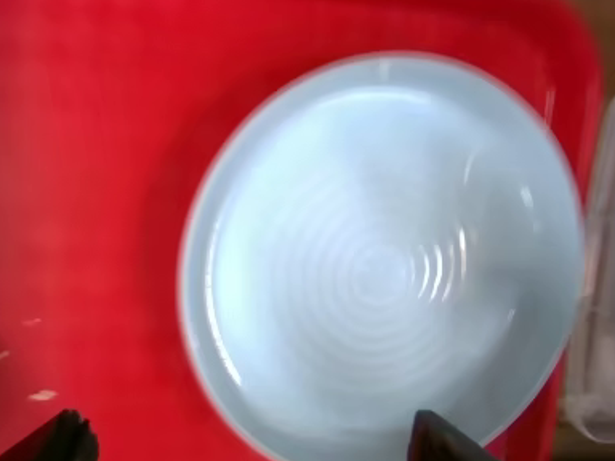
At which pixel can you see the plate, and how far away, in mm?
(381, 268), 244 mm

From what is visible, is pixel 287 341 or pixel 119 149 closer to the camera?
pixel 119 149

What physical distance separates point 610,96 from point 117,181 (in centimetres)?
23.6

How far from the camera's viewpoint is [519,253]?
25.9cm

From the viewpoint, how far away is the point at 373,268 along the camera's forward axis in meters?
0.243

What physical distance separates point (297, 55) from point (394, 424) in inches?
6.90

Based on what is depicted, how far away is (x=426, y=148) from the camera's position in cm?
24.4

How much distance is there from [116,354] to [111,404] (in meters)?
0.022

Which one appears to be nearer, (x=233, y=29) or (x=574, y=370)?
(x=233, y=29)

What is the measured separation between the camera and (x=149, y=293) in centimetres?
21.3

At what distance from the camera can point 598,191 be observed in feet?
0.868

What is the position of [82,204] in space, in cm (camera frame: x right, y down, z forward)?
(-9.1, -1.1, 20.1)

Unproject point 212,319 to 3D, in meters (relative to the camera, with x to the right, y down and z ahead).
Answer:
(-0.041, 0.038, 0.220)

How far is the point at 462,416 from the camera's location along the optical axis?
253 mm

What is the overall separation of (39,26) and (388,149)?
0.151 meters

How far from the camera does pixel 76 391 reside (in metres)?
0.208

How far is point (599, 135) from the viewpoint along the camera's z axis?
266 millimetres

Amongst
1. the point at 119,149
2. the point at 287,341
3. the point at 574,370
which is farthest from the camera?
the point at 574,370
